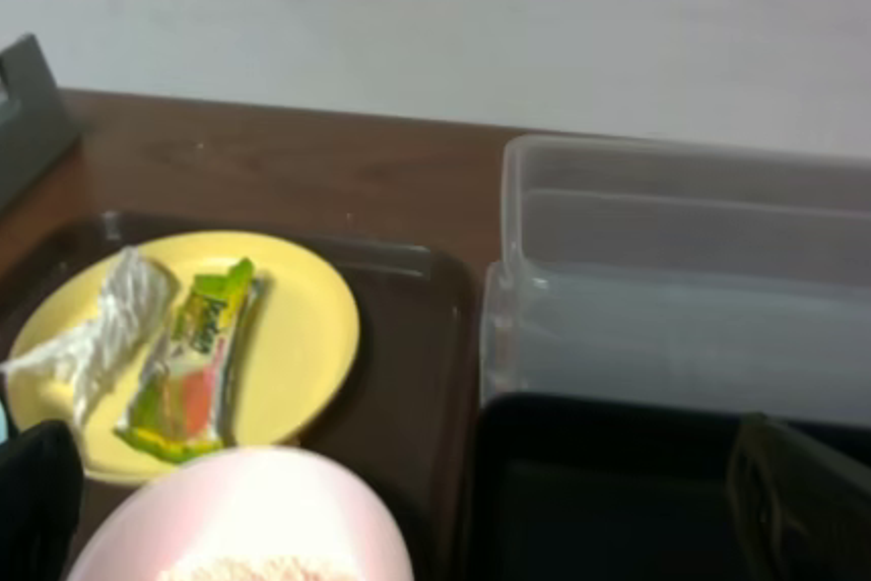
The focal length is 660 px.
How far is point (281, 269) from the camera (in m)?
0.423
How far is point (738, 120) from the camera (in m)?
0.572
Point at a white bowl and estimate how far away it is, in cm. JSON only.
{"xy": [256, 502], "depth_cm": 27.2}
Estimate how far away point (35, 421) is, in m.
0.321
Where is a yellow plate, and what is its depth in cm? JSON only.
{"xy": [301, 342], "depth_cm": 37.8}
